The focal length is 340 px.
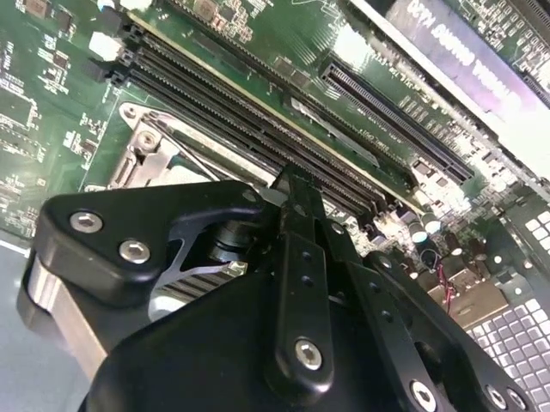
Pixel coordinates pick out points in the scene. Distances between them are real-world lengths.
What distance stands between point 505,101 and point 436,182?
10.4cm

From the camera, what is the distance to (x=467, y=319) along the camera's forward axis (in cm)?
19.7

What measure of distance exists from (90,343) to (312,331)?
1.71 inches

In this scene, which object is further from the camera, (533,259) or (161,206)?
(533,259)

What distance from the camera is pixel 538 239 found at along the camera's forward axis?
0.166 meters

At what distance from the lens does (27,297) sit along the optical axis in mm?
77

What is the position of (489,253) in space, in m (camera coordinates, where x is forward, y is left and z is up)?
(0.198, -0.127, -0.030)

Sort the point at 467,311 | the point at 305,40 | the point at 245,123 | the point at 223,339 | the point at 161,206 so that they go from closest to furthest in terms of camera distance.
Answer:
the point at 223,339
the point at 161,206
the point at 305,40
the point at 245,123
the point at 467,311

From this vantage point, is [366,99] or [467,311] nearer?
[366,99]

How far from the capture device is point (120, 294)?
0.069 m

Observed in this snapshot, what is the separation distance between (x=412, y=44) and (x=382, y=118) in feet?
0.252

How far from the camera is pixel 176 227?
3.48 inches

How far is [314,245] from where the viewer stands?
4.00 inches

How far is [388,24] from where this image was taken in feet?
0.224

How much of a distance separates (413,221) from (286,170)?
0.087m

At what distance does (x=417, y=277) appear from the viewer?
0.216 meters

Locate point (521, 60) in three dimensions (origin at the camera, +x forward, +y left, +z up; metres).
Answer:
(0.137, -0.101, 0.059)

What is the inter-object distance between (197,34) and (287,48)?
0.036m

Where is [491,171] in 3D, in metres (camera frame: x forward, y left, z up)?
(0.172, -0.111, 0.016)

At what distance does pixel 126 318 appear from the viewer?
0.229 ft

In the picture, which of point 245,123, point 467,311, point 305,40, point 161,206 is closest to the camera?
point 161,206

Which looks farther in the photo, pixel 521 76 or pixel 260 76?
pixel 260 76

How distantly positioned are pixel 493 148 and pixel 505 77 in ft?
0.057
